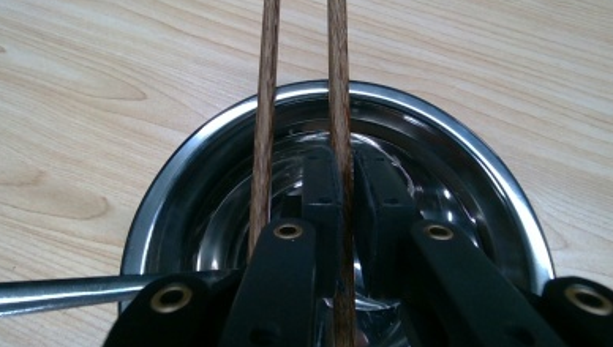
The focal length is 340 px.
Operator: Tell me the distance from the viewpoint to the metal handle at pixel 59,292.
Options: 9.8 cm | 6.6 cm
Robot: 9.8 cm
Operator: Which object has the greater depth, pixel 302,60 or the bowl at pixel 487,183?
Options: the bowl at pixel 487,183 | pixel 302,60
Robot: pixel 302,60
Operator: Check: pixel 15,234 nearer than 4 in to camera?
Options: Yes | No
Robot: No
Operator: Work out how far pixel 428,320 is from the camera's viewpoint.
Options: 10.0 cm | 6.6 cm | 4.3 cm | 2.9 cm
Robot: 6.6 cm
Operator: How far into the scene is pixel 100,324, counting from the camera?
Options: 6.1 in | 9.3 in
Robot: 6.1 in
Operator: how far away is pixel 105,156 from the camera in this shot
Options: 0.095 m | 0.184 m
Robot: 0.184 m
